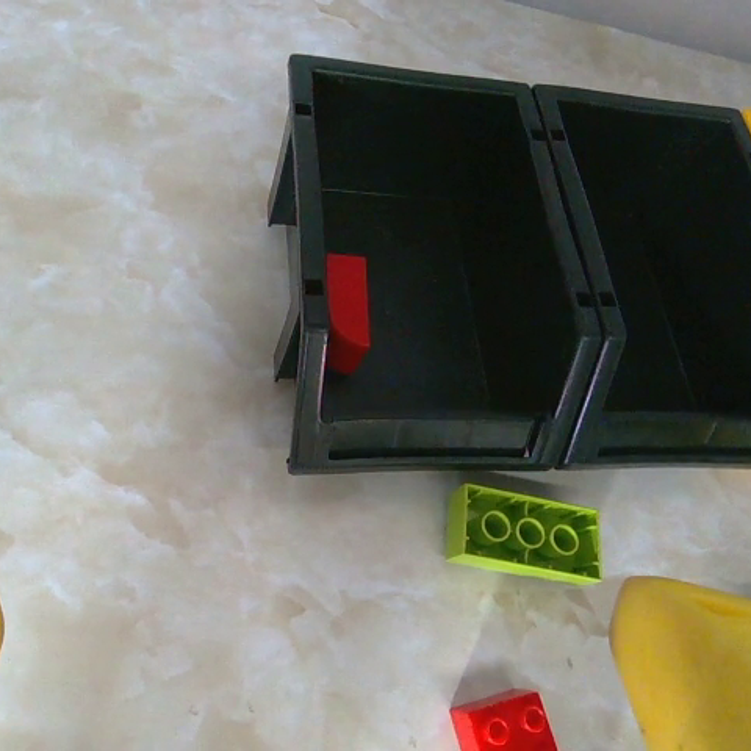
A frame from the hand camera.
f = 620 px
[INFO] the green lego @ [526, 534] width (cm): 3.6
[INFO] max dimension of the green lego @ [526, 534] (cm): 6.7
[INFO] the green lego @ [526, 534] / the red lego @ [346, 305] distance (cm): 13.0
[INFO] the green lego @ [526, 534] observed depth (cm): 27.4
